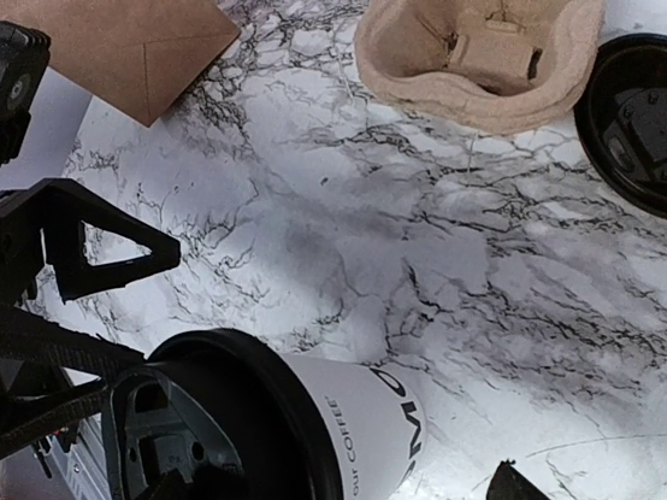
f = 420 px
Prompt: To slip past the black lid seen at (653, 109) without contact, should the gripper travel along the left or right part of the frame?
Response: left

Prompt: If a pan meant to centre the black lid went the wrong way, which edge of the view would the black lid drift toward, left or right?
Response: right

